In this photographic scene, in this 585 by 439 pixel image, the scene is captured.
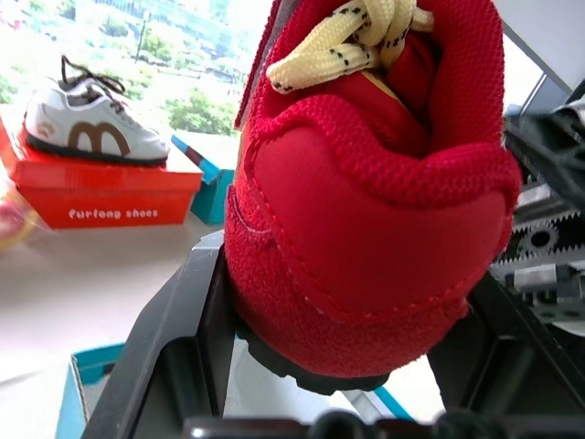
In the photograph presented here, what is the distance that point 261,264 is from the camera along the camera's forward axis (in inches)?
2.59

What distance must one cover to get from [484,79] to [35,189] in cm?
37.1

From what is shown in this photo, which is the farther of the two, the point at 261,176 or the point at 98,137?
the point at 98,137

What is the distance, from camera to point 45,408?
21.7cm

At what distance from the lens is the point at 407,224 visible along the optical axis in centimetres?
5.4

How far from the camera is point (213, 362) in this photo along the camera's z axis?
0.220 feet

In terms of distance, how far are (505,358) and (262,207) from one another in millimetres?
51

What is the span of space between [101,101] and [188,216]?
0.199 meters

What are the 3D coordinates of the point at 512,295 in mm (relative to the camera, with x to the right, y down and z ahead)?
(44, 15, 71)

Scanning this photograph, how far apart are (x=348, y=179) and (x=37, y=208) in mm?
370

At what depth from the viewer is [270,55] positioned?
0.071 metres

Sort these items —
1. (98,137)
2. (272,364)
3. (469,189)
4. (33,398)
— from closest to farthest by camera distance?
(469,189), (272,364), (33,398), (98,137)

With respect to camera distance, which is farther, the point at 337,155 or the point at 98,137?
the point at 98,137

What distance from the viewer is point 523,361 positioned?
0.062 m

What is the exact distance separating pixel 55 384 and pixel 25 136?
0.747 ft

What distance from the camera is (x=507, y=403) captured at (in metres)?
0.065

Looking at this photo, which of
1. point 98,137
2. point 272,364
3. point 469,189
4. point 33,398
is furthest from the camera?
point 98,137

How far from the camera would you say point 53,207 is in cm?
34.0

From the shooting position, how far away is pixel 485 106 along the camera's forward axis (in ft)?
0.207

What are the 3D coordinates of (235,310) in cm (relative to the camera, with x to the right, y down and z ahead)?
(-1.3, 2.0, 8.2)

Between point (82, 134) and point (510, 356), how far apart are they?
368mm

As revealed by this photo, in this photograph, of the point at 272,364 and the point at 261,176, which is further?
the point at 272,364

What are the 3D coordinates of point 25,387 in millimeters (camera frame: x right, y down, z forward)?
(-167, 104, 223)
